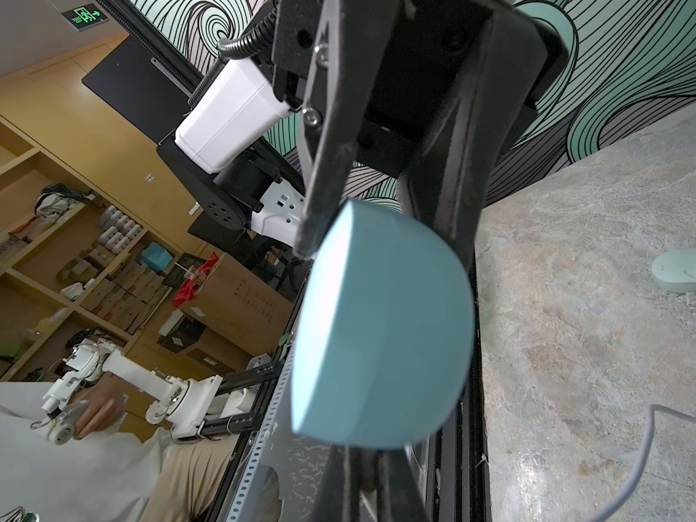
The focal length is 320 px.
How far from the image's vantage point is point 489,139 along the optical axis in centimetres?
8.7

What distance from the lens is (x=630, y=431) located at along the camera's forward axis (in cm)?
29.9

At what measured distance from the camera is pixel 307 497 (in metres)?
0.52

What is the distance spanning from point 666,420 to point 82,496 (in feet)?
3.48

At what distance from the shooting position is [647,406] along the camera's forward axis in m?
0.30

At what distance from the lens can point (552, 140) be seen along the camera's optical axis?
1.853ft

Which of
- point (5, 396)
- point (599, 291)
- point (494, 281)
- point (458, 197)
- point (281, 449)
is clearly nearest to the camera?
point (458, 197)

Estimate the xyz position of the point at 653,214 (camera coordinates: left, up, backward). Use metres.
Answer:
(-0.396, 0.056, -0.404)

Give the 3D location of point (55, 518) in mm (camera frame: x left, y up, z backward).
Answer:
(602, -495, -715)

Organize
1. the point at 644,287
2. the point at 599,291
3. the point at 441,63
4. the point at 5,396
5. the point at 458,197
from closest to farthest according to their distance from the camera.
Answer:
the point at 458,197 < the point at 441,63 < the point at 644,287 < the point at 599,291 < the point at 5,396

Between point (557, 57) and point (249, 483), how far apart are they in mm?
753

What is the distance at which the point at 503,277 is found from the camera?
517 mm

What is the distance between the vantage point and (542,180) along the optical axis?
594 millimetres

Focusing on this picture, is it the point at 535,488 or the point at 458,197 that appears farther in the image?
the point at 535,488

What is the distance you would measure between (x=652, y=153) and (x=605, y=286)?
229mm

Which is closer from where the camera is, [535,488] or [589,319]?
[535,488]

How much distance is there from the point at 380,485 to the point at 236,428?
817 millimetres

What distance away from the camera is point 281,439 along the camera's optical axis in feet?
2.14

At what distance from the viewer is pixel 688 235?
0.36 metres

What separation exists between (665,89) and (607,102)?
74 mm

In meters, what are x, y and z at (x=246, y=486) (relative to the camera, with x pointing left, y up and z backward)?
(0.193, -0.401, -0.644)

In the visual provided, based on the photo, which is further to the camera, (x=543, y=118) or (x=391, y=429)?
(x=543, y=118)

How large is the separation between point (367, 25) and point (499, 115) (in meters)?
0.04
